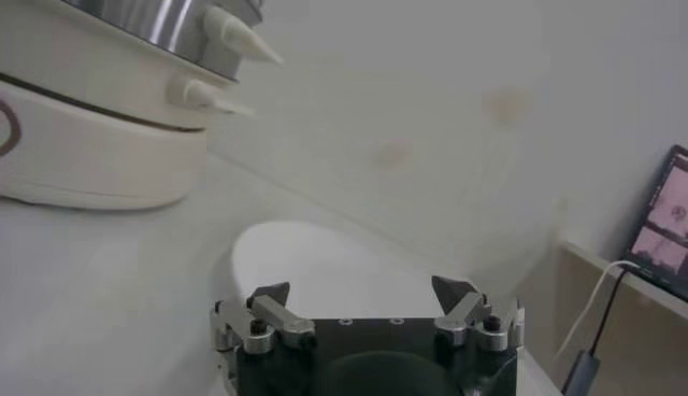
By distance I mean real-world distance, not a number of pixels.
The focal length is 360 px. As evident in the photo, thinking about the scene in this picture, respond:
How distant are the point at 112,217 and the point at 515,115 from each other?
2.171 feet

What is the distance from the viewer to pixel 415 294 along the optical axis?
0.463m

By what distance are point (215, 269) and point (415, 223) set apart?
1.527 feet

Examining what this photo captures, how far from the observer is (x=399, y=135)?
0.667 meters

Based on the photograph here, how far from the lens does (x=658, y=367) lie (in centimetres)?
46.5

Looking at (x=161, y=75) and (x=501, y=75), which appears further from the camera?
(x=501, y=75)

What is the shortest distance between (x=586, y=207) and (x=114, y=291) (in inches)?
31.34

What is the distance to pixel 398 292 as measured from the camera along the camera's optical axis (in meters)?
0.444

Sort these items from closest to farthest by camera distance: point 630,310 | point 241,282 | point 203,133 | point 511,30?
point 241,282 → point 203,133 → point 630,310 → point 511,30

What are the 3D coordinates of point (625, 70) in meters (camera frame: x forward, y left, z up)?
(0.658, -0.523, 0.251)

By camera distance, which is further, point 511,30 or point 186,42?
point 511,30

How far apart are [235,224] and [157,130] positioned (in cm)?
15.0

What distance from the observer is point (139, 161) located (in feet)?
0.982

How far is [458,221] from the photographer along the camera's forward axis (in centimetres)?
70.4

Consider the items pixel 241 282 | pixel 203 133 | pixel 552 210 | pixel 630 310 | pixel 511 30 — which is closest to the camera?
pixel 241 282

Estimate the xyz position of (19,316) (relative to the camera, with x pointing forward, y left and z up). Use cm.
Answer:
(18.4, 17.2, -5.9)

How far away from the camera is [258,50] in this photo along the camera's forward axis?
31.0 cm

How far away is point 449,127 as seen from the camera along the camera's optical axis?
668mm

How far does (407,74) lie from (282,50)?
232 mm

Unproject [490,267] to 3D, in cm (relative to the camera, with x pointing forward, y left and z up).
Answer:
(72.5, -29.6, -12.9)

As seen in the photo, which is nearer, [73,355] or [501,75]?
[73,355]

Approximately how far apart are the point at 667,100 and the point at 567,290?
1.340ft

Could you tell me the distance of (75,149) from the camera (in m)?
0.260
